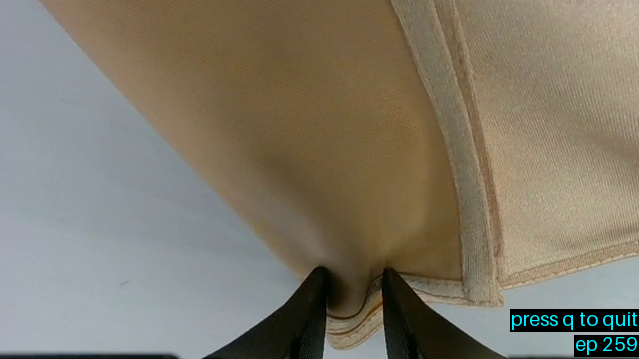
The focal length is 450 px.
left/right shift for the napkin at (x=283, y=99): left by 1.6 cm
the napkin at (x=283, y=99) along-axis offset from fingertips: 1.4 cm
